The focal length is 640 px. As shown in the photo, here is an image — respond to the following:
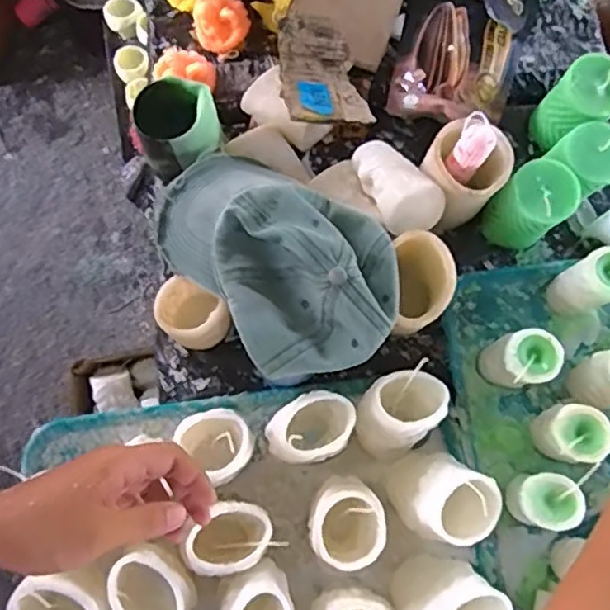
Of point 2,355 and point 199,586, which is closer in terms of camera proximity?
point 199,586

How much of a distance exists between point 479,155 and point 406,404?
0.837 ft

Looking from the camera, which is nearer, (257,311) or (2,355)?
(257,311)

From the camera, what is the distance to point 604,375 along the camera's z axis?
2.079 ft

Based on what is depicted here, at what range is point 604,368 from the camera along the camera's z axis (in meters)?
0.634

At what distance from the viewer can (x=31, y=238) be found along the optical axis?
1383mm

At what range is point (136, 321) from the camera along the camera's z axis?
135.9cm

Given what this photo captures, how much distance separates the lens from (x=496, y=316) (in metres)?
0.720

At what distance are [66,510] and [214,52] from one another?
568 millimetres

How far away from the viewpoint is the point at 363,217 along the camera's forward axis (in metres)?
0.624

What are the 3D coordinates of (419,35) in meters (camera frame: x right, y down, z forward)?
(0.134, -0.314, 0.731)

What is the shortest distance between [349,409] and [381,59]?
429 millimetres

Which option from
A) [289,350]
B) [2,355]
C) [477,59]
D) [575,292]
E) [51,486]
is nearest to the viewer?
[51,486]

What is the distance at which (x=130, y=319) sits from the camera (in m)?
1.359

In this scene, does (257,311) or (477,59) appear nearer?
(257,311)

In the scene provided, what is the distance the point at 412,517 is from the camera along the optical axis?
60.6 centimetres

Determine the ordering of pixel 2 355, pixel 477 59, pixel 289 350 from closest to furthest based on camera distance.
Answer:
1. pixel 289 350
2. pixel 477 59
3. pixel 2 355

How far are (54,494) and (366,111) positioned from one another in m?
0.501

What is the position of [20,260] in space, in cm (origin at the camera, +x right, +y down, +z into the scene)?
(-62.7, -9.8, 137.5)

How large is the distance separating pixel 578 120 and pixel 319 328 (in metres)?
0.372

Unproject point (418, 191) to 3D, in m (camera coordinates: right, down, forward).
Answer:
(0.113, -0.114, 0.635)

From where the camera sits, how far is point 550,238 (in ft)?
2.413

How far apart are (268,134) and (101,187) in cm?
86.1
